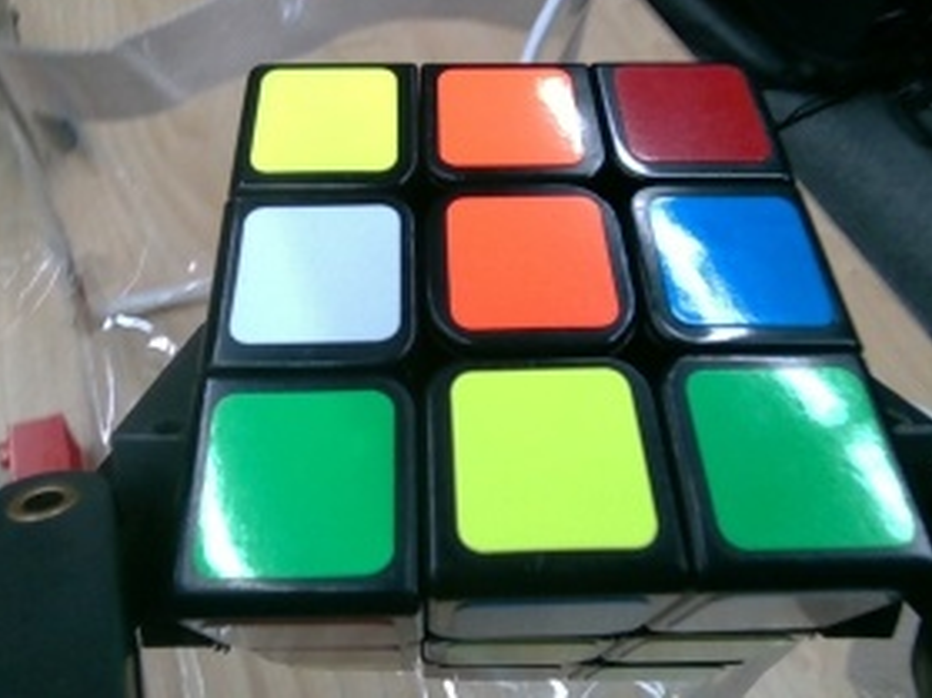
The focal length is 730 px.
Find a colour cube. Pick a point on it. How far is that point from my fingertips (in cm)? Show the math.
Where the fingertips would meet: pixel (487, 340), depth: about 11.2 cm
Colour cube: pixel (546, 472), depth: about 6.5 cm
Ahead = object depth - fingertip depth = 6.5 - 11.2 = -4.7 cm
Right of the fingertips: about 0.1 cm
Down from the fingertips: about 0.9 cm
Total distance = sqrt(ahead^2 + right^2 + down^2) = sqrt((-4.7)^2 + 0.1^2 + 0.9^2) = 4.8 cm
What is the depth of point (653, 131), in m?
0.085
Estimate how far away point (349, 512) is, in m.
0.063
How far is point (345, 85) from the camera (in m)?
0.090
